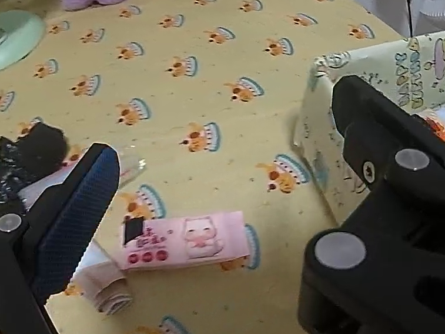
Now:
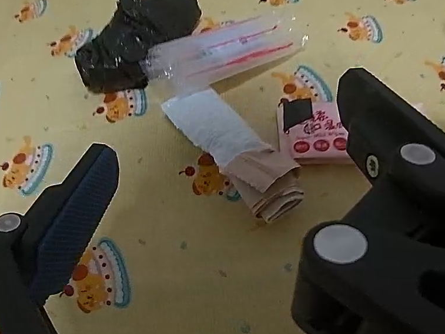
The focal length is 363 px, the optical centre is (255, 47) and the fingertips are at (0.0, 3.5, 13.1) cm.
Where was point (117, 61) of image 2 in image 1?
[4, 198]
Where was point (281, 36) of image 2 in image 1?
[130, 158]
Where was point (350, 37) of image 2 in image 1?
[190, 149]
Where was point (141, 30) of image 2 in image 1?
[18, 170]
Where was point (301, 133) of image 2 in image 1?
[134, 247]
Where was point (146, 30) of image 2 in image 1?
[21, 170]
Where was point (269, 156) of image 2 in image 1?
[102, 269]
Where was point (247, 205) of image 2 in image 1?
[92, 304]
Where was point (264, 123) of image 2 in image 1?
[109, 240]
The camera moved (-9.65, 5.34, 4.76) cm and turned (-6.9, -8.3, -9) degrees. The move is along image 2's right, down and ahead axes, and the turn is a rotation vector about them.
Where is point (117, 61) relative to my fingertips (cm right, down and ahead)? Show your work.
In image 1: (4, 198)
Lens distortion: too large to triangulate
Estimated depth ≈ 21.2 cm
Right of the camera ≈ -8.5 cm
Down from the camera ≈ 0.9 cm
From the fingertips = (right, down, depth) - fingertips = (-8.5, 0.9, 21.2) - (0.0, 3.5, 13.1) = (-8.5, -2.6, 8.1) cm
Between the fingers? no
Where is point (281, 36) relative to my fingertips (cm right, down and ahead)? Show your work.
In image 1: (130, 158)
Lens distortion: too large to triangulate
Estimated depth ≈ 24.0 cm
Right of the camera = (x - centre x) * depth / focal length = (281 - 255) * 24.0 / 363 = 1.7 cm
Down from the camera = (y - centre y) * depth / focal length = (36 - 47) * 24.0 / 363 = -0.7 cm
From the fingertips = (right, down, depth) - fingertips = (1.7, -0.7, 24.0) - (0.0, 3.5, 13.1) = (1.7, -4.2, 10.9) cm
Between the fingers? no
